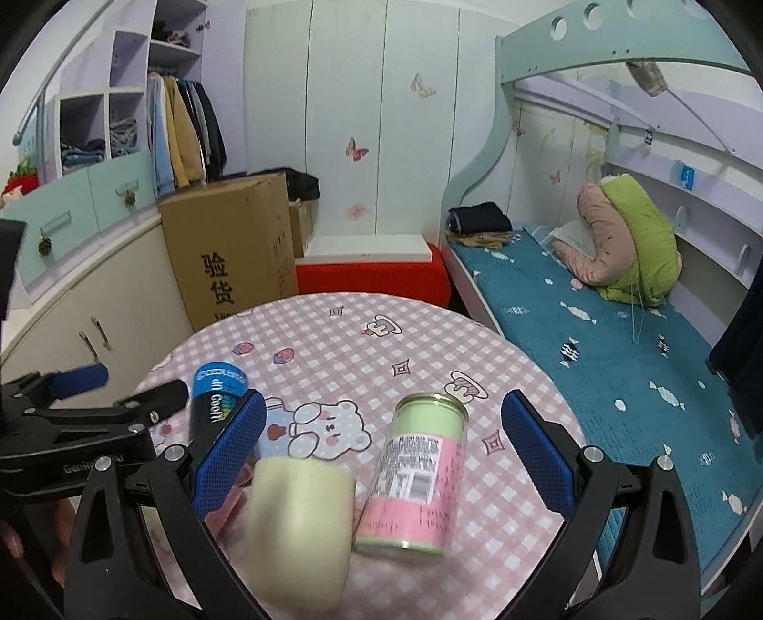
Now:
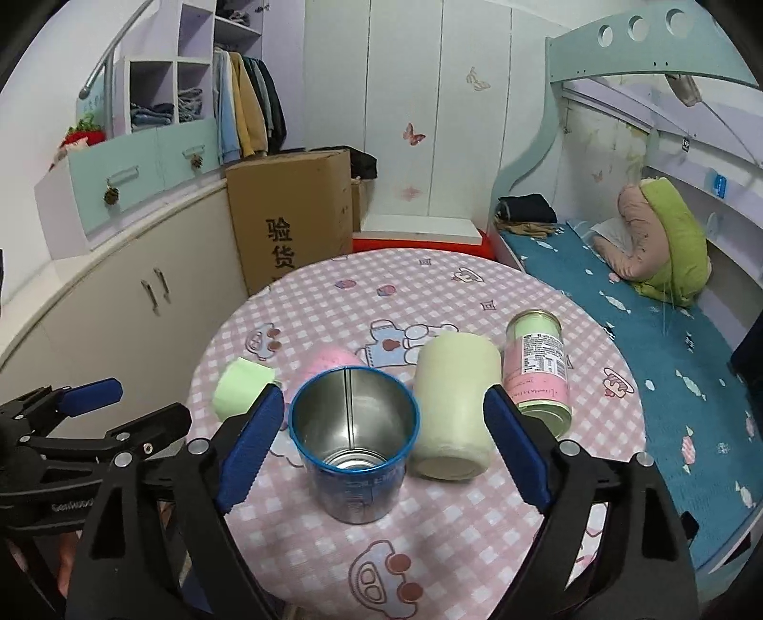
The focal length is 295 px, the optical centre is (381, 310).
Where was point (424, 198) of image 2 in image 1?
[370, 215]
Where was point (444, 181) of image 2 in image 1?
[390, 196]
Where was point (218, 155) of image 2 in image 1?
[153, 188]
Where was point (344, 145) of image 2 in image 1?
[283, 167]
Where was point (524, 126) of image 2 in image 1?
[474, 131]
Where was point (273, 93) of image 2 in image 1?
[211, 116]
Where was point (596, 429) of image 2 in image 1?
[523, 531]
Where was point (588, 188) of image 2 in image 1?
[545, 191]
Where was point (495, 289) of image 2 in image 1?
[414, 342]
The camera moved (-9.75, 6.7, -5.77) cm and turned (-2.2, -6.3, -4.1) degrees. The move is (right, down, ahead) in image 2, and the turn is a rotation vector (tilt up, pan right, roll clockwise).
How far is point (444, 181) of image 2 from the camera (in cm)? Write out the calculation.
In image 1: (390, 196)
Lens distortion: too large to triangulate
Depth ≈ 157.6 cm
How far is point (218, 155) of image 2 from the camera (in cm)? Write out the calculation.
In image 1: (153, 188)
Lens distortion: too large to triangulate
Depth ≈ 99.8 cm
